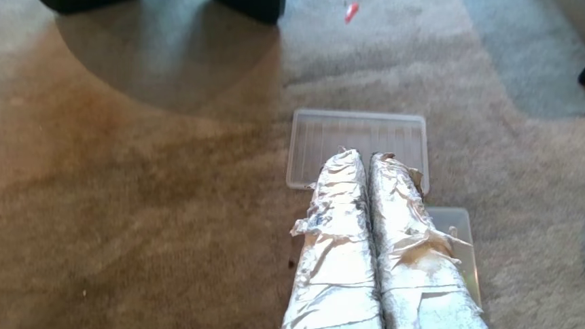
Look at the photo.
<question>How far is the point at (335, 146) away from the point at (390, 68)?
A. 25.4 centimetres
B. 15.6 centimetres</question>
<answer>A. 25.4 centimetres</answer>
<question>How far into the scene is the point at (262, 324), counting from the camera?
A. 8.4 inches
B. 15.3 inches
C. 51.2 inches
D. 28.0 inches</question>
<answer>D. 28.0 inches</answer>
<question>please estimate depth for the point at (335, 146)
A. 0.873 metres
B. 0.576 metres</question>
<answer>A. 0.873 metres</answer>
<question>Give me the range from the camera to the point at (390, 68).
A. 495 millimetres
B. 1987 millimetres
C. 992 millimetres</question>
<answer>C. 992 millimetres</answer>
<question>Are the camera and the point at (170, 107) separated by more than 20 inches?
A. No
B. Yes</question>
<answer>B. Yes</answer>
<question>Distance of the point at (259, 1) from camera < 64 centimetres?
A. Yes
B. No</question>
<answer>B. No</answer>
